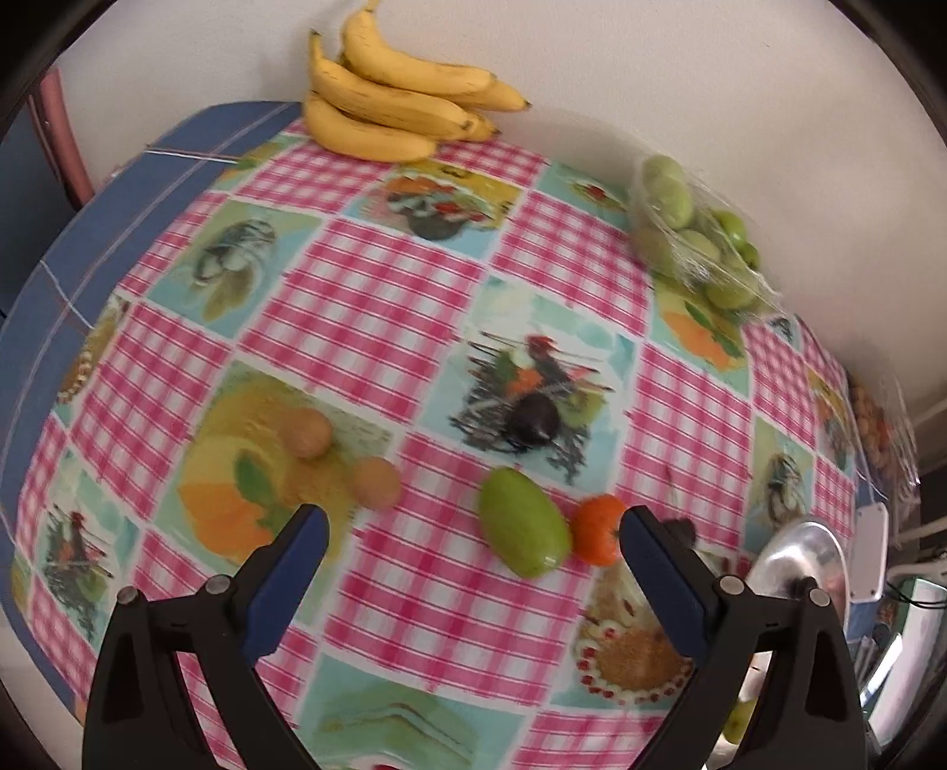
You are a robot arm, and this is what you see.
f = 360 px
Can you estimate how wide the dark cherry at (534, 423) actually is?
=> 3.2 cm
How broad is the green fruit at (524, 528)?
=> 3.6 cm
Give me the depth of the dark cherry at (534, 423).
=> 18.5 cm
Depth reading at the green fruit at (524, 528)?
=> 15.4 cm
